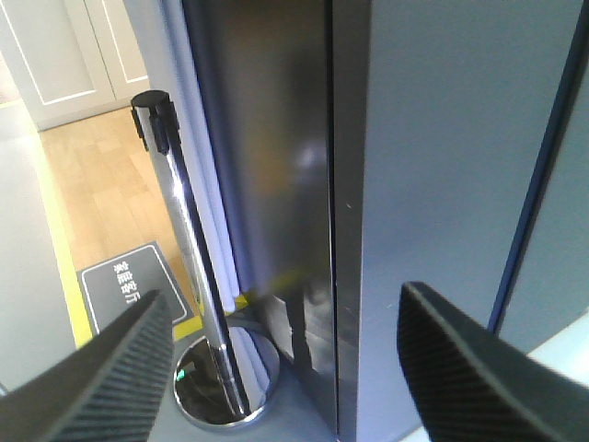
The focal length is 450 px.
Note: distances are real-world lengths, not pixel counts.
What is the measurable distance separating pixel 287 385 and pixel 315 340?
0.367 meters

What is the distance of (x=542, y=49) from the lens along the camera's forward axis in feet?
2.046

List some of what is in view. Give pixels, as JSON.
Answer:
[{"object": "fridge", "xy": [267, 157]}]

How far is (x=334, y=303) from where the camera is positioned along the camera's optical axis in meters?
0.804

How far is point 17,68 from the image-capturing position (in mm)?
2497

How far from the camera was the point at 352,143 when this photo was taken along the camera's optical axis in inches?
22.26

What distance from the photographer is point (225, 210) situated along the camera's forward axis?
129.4 cm

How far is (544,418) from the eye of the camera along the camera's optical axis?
62 millimetres

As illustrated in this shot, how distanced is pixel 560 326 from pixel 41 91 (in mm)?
2711

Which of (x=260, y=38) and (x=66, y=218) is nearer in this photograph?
(x=260, y=38)

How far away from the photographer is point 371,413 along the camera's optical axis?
942mm

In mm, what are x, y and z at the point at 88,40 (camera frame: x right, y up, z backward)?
(-1118, 910, -2624)

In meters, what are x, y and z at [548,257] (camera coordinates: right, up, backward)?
(0.564, -0.123, -0.983)

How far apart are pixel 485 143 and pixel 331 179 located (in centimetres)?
23.2

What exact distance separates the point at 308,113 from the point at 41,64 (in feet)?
8.026

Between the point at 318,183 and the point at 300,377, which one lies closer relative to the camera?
the point at 318,183

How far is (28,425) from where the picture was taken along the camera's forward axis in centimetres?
6.1

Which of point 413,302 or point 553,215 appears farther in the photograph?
point 553,215
